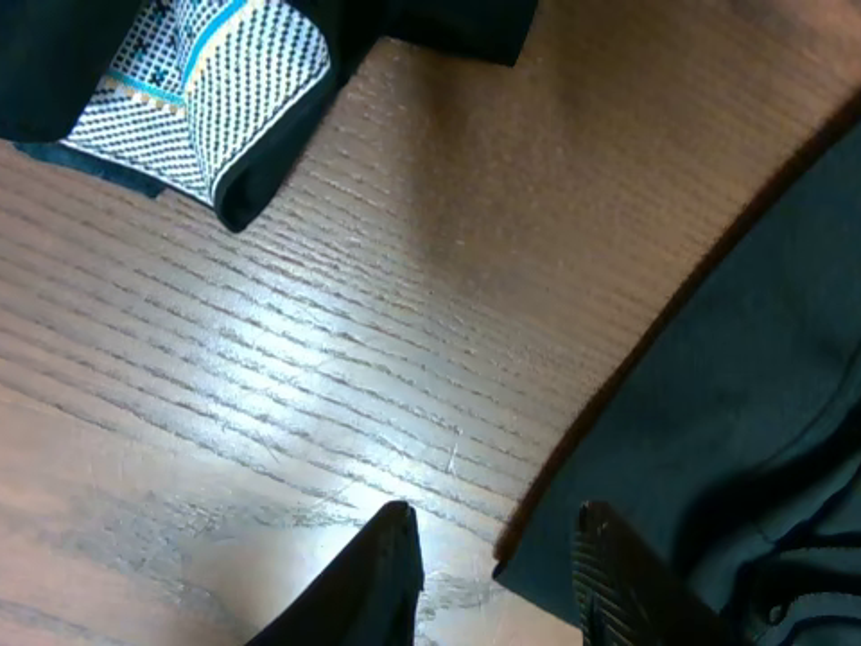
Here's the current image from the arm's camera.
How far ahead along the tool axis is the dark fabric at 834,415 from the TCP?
8.6 cm
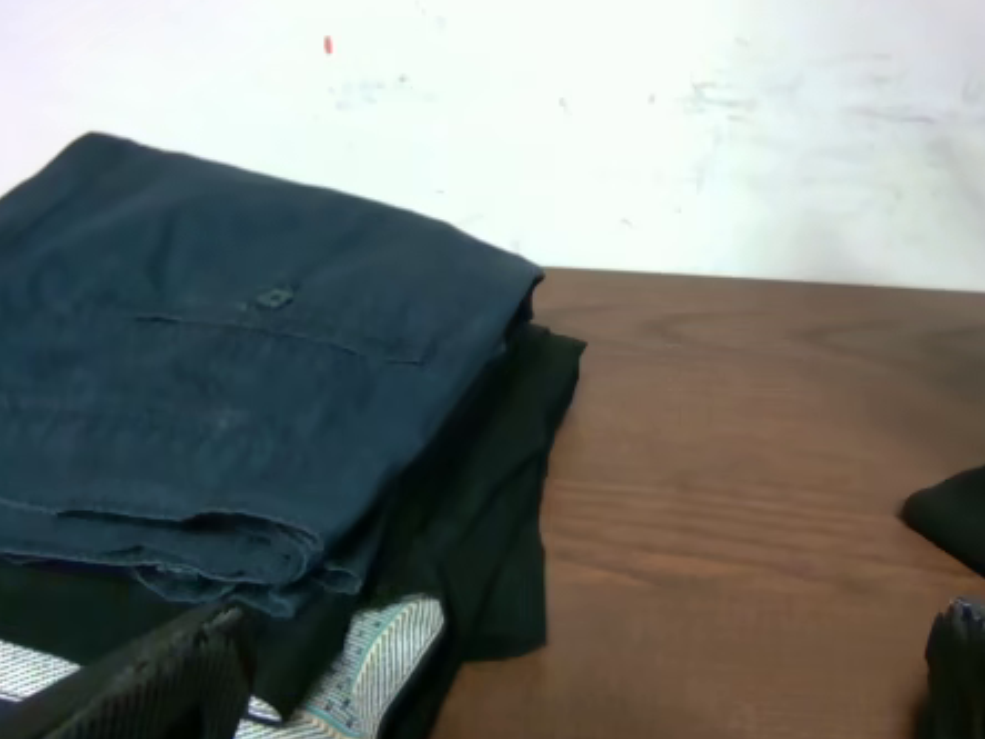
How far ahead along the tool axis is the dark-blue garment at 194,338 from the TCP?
18.1 cm
